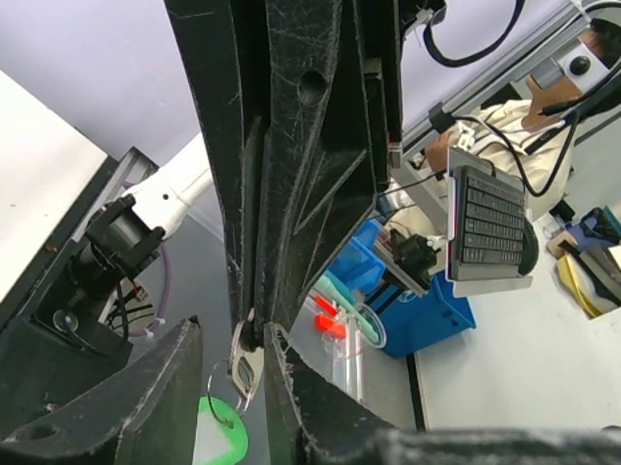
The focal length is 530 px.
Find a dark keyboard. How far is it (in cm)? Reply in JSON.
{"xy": [492, 208], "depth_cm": 73.6}
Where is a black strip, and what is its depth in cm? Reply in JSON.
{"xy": [412, 359], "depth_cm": 302.0}
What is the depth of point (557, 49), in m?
0.654
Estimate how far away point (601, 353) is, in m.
2.224
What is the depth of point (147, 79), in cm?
78.8
